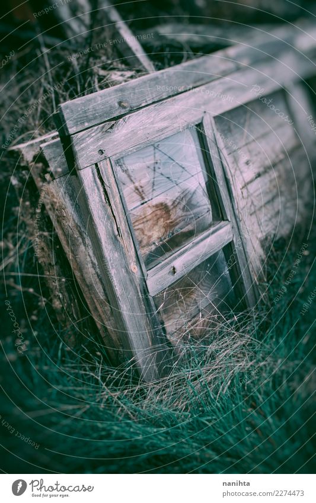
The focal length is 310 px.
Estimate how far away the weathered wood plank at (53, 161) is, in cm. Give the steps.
Endpoints: (48, 141), (63, 176)
True size ≈ 14.8 cm
Size in pixels = √((63 - 48)² + (176 - 141)²) = 38 px
Depth = focal length · true size / size in pixels = 310 · 14.8 / 38 = 120.7 cm
